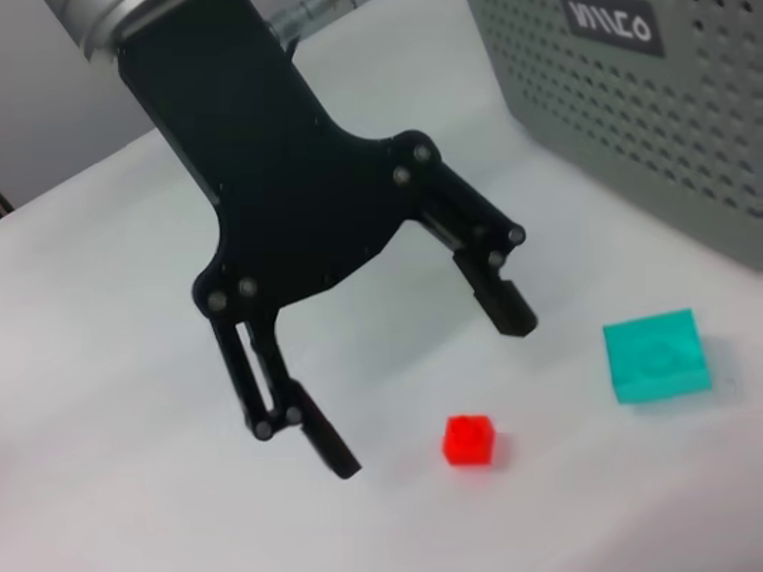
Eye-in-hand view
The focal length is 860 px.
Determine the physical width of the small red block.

1.9 centimetres

